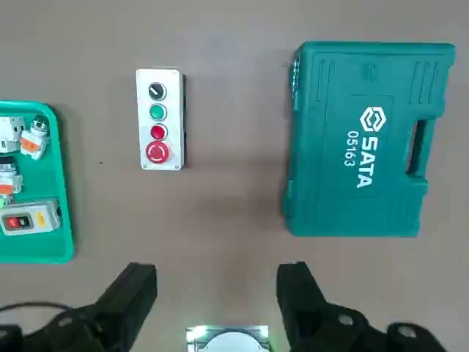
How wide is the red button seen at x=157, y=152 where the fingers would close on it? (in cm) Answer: About 4 centimeters.
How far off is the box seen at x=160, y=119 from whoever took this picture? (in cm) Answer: Around 48 centimeters.
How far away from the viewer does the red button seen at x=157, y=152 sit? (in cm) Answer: Looks like 48 centimeters.
